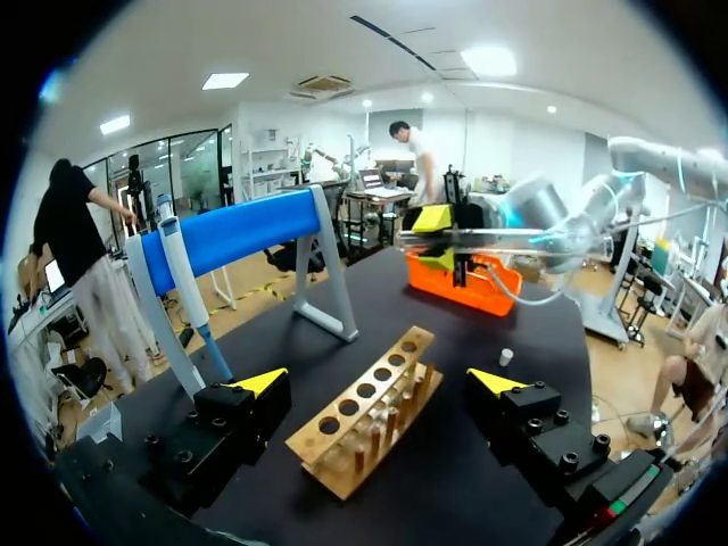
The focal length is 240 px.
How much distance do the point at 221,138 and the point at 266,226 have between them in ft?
19.396

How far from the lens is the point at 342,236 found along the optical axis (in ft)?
5.589

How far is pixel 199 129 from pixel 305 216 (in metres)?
5.796

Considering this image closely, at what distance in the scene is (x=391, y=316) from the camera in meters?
0.514

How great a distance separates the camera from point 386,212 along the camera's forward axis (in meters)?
3.022

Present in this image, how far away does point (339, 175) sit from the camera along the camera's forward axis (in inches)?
106.61

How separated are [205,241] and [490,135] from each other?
523.3cm

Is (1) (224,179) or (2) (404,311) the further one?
(1) (224,179)

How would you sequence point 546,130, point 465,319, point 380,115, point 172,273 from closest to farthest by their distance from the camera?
point 172,273 < point 465,319 < point 546,130 < point 380,115

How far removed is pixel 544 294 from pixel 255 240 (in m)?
0.756

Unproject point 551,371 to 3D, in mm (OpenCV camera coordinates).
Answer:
(338, 167, 356)

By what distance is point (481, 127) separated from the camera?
3.795 metres

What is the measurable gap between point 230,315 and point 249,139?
367.2 centimetres

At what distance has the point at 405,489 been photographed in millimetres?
207

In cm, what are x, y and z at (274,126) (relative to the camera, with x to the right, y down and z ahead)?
(-200.9, -313.8, 373.1)

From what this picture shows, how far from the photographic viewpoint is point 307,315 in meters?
0.495

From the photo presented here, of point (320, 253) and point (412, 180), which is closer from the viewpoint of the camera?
point (320, 253)

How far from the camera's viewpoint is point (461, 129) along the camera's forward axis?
404.4cm

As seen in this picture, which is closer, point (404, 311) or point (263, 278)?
point (404, 311)

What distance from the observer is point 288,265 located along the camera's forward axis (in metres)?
1.462

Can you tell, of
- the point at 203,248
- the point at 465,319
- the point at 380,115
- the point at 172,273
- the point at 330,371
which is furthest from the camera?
the point at 380,115

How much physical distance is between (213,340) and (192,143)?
19.443 ft

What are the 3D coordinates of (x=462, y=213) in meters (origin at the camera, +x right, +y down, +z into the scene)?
(0.101, -0.084, 0.262)
